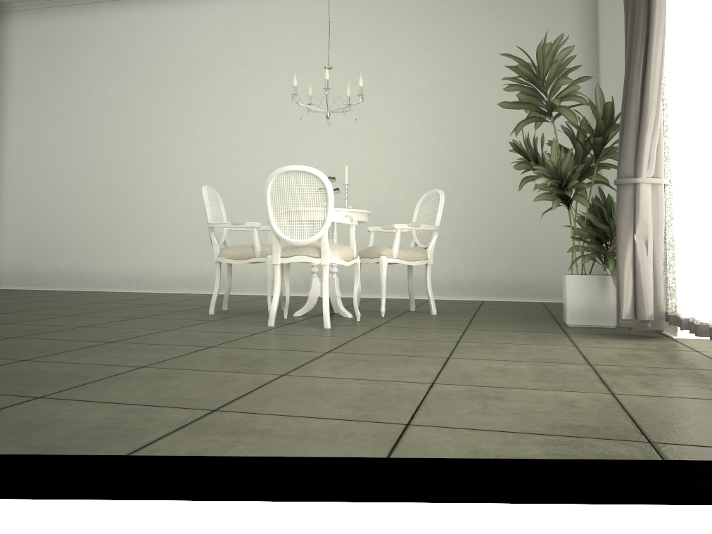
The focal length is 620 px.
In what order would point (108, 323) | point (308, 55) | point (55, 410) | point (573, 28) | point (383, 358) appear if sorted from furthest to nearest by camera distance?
point (308, 55) → point (573, 28) → point (108, 323) → point (383, 358) → point (55, 410)

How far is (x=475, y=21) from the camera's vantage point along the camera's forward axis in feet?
22.8

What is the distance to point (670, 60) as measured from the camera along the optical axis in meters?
3.36

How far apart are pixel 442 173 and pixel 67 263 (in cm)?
506

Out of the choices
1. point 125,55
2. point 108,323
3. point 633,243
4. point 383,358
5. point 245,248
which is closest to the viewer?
point 383,358

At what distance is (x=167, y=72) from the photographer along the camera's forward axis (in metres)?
7.89

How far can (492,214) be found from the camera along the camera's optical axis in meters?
6.94

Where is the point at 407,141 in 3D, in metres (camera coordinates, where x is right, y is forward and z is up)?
(0.60, 7.16, 1.46)

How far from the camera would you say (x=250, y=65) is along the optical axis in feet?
25.0

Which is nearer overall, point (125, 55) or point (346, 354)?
point (346, 354)

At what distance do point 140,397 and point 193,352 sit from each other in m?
0.97

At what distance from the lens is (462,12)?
6984 millimetres

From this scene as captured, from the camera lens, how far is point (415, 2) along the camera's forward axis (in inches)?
280

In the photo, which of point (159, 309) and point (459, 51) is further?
point (459, 51)

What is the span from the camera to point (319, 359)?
2.87 metres

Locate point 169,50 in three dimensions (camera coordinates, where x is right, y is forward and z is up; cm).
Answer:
(-244, 789, 282)

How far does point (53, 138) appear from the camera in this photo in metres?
8.31

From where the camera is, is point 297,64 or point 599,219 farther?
point 297,64

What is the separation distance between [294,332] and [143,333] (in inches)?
35.2

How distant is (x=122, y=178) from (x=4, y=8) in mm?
3186

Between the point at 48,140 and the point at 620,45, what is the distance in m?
7.20

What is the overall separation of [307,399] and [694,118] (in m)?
2.33

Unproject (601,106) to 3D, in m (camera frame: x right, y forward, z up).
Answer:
(1.65, 4.09, 1.07)
